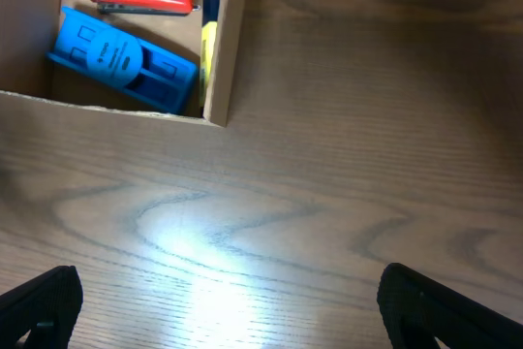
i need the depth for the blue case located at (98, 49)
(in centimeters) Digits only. 28.8
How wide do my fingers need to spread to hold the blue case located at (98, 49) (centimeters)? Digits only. 4.9
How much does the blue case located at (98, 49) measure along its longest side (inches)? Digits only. 5.7
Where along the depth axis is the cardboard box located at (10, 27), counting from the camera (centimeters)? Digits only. 26.0
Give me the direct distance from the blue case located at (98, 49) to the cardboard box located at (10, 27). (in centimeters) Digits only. 6.9
